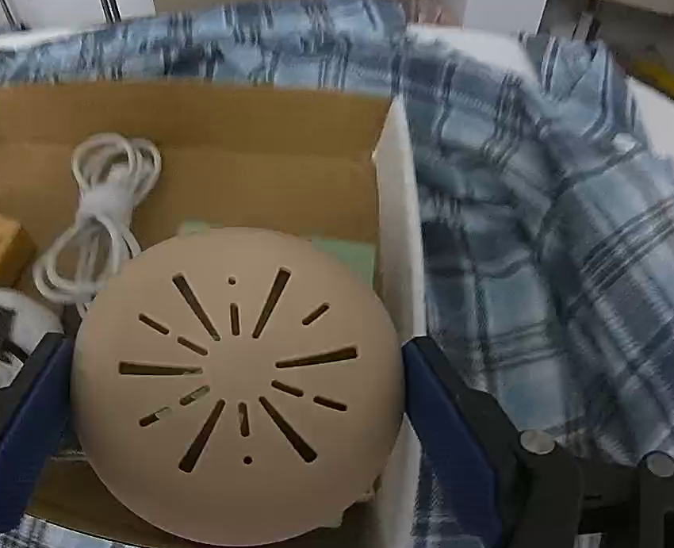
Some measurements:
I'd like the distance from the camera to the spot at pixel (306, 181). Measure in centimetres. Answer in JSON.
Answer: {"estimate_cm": 22}
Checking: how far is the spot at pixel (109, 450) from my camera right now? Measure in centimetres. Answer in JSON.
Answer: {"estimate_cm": 9}
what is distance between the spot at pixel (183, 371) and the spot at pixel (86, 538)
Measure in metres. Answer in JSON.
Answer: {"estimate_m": 0.10}
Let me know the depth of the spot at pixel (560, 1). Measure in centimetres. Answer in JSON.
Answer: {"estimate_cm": 145}
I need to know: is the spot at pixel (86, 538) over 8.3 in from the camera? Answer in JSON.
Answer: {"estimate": false}
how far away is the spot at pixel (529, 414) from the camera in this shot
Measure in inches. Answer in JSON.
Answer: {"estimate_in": 7}
